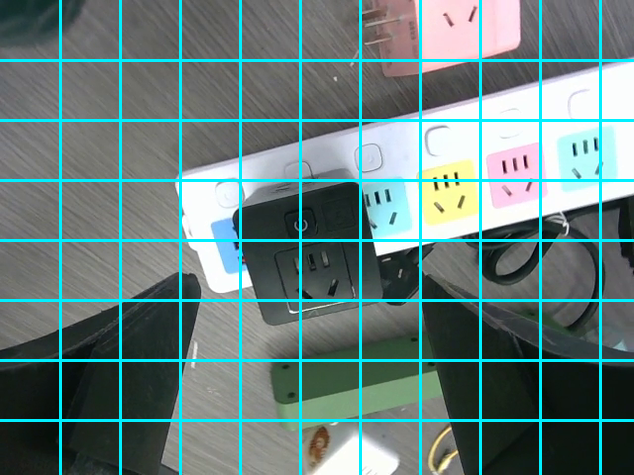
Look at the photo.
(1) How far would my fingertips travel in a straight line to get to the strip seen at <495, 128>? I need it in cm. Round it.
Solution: Estimated at 15 cm.
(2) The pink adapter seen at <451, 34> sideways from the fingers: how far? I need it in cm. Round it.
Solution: Something like 7 cm right.
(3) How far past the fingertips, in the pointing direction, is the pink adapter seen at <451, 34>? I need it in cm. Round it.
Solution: I'd say 13 cm.
